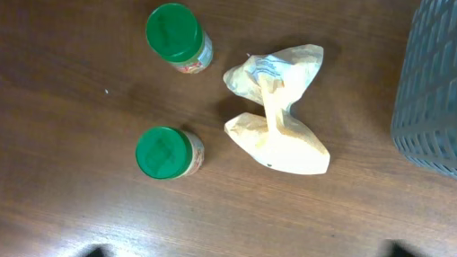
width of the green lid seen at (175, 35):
7.0 cm
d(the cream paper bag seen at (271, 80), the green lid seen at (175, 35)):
12.9 cm
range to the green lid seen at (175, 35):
35.4 cm
